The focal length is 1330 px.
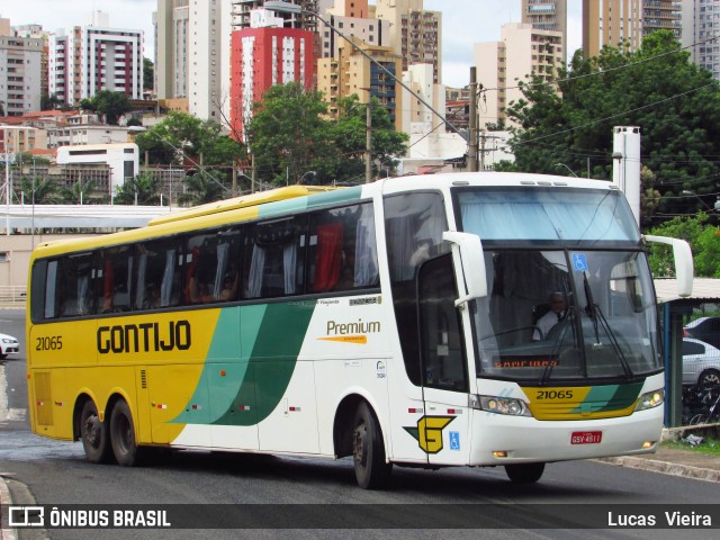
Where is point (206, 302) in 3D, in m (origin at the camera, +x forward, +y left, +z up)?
(17.25, 1.99, -0.42)

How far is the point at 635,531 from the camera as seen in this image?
10.9 m

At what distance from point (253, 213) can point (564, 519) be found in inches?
255

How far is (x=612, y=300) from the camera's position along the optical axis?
12969 mm

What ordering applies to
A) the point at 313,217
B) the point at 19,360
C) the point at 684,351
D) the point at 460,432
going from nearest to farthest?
1. the point at 460,432
2. the point at 313,217
3. the point at 684,351
4. the point at 19,360

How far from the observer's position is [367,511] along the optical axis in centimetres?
1223

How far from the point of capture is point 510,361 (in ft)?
40.9

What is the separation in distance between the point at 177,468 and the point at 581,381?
8.03 metres

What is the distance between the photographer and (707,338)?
23.0 meters

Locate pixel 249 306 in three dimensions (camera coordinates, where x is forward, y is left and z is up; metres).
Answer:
(16.20, 1.35, -0.44)

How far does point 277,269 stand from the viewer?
15.7 metres

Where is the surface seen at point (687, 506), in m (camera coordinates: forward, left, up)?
(12.69, -3.13, -2.26)

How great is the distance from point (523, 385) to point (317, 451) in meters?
3.29

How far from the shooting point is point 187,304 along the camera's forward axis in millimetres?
17703

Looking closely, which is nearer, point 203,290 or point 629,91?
point 203,290

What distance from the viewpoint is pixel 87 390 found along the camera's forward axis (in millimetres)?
20422

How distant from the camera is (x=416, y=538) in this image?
10586 mm

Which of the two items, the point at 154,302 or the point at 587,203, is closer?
the point at 587,203

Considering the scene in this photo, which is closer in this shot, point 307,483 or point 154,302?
point 307,483

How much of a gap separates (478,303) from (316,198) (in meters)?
3.23

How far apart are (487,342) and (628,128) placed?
26557mm

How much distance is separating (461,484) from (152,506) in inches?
142

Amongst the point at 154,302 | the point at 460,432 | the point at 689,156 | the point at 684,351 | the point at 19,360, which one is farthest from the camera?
the point at 689,156
